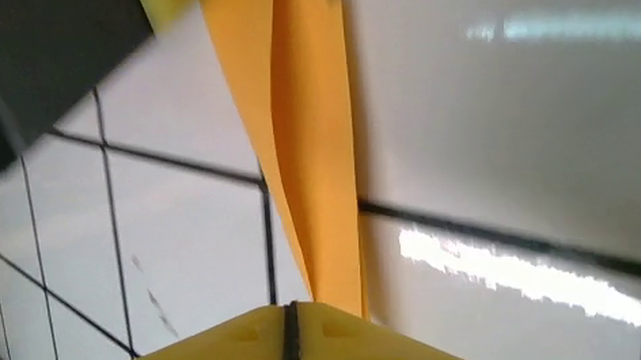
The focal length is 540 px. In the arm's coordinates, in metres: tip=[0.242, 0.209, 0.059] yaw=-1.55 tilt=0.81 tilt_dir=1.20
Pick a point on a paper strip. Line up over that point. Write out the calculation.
Paper strip: pixel (308, 116)
Going straight down, the gripper lands at: (430, 252)
Gap right in the picture ≈ -0.033 m
Gap up in the picture ≈ 0.030 m
Picture right, in the arm's axes = (cos(yaw), sin(yaw)) = (cos(-1.55), sin(-1.55)) = (0.021, -1.000)
Picture up, in the arm's axes = (-sin(yaw), cos(yaw)) = (1.000, 0.021)
Move = gap right × picture right + gap up × picture up = -0.033 × (0.021, -1.000) + 0.030 × (1.000, 0.021) = (0.029, 0.034) m
Target = tip + move = (0.242, 0.209) + (0.029, 0.034) = (0.271, 0.243) m
Length of the move = √(0.029² + 0.034²) = 0.045 m
Already lined up (within 0.02 m)? 0.045 ≥ 0.02, so no
